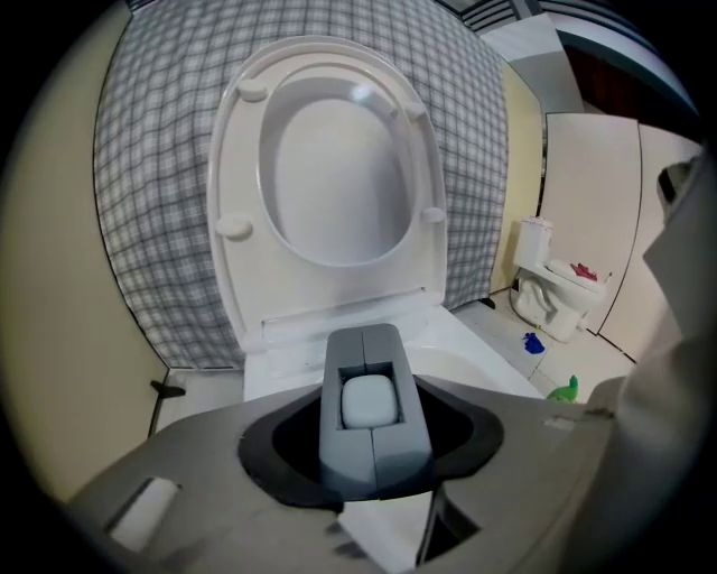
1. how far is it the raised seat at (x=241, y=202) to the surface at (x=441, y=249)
The raised seat at (x=241, y=202) and the surface at (x=441, y=249) sit about 31.9 cm from each other.
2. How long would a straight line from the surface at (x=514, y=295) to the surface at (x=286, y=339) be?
The direct distance between the surface at (x=514, y=295) and the surface at (x=286, y=339) works out to 151.5 cm.
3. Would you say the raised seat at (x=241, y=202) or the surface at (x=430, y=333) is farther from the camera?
Given the raised seat at (x=241, y=202) and the surface at (x=430, y=333), the farther one from the lens is the surface at (x=430, y=333).
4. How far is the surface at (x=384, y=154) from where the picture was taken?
The estimated depth of the surface at (x=384, y=154) from the camera is 25.6 cm.
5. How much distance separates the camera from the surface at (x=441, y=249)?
Looking through the camera, the surface at (x=441, y=249) is about 29.2 cm away.
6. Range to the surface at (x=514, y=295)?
From the lens, the surface at (x=514, y=295) is about 103.5 cm away.
